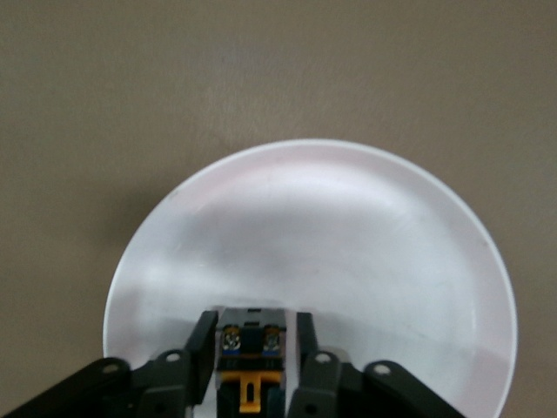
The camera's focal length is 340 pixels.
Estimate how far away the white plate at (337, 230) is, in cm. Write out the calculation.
Physical span ~ 16.9 cm
Opposite edges: (133, 238), (512, 295)
Span in the image = sqrt((512 - 133)**2 + (295 - 238)**2) = 383 px
Distance from the camera = focal length * physical span / span in the image = 340 * 16.9 / 383 = 15.0 cm
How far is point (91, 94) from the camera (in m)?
0.158
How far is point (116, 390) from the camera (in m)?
0.104
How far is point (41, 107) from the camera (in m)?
0.158
